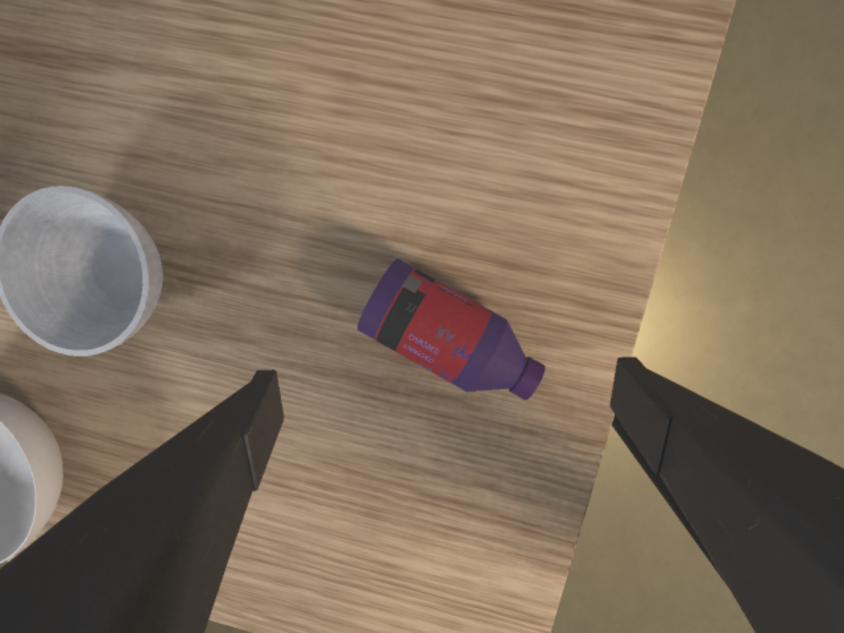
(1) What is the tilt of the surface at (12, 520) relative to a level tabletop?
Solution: 46°
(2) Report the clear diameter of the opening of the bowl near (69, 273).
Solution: 0.117 m
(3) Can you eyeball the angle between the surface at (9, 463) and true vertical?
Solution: 90°
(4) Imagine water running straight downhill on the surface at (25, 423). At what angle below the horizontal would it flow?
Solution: 77°
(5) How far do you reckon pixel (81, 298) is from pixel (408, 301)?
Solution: 0.288 m
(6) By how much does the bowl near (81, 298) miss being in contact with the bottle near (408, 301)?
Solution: 0.155 m
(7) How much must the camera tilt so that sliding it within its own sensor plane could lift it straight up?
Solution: 79°
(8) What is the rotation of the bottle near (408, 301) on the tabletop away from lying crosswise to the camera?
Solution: 29°
